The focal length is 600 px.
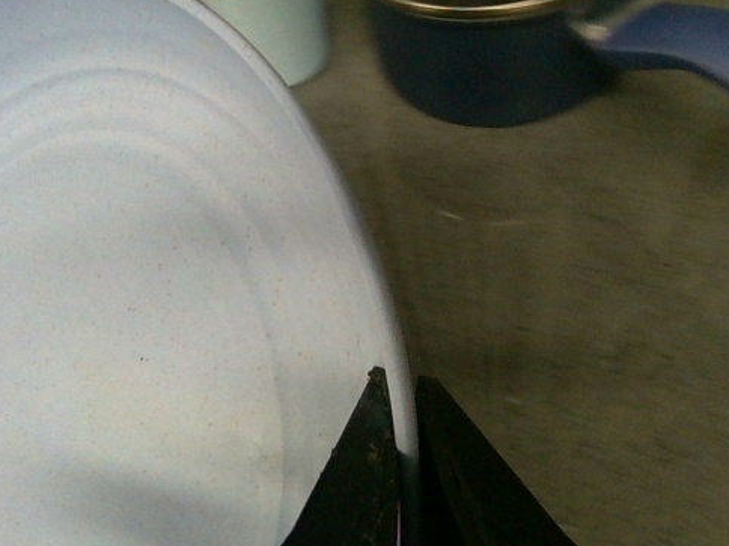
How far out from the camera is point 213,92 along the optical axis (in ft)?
0.40

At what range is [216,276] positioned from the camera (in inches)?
4.95

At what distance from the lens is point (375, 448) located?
8.0 centimetres

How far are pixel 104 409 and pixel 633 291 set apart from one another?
9.34 inches

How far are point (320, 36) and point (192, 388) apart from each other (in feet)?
1.02

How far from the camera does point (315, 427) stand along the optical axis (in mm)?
112

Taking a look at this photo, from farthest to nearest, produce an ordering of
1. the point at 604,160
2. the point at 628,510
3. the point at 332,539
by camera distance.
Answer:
the point at 604,160, the point at 628,510, the point at 332,539

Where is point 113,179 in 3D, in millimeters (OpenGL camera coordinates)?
(-61, 23, -143)

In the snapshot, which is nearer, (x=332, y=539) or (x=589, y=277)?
(x=332, y=539)

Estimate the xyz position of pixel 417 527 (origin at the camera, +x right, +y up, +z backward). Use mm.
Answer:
(7, -34, -81)

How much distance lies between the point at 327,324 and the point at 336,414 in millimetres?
16

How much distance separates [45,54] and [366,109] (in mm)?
248

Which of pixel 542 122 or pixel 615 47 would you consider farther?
pixel 542 122

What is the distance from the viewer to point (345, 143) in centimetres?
36.4

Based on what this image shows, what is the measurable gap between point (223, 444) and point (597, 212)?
0.807 ft

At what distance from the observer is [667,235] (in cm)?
29.4

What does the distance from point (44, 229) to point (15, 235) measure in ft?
0.04

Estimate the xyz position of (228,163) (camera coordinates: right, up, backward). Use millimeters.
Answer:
(-28, 23, -123)

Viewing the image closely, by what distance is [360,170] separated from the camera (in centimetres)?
35.3

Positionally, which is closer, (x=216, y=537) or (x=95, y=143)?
(x=216, y=537)

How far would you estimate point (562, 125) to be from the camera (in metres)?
0.34

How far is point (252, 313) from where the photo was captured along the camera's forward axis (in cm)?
12.0

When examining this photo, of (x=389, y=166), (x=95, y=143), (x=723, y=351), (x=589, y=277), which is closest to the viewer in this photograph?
(x=95, y=143)
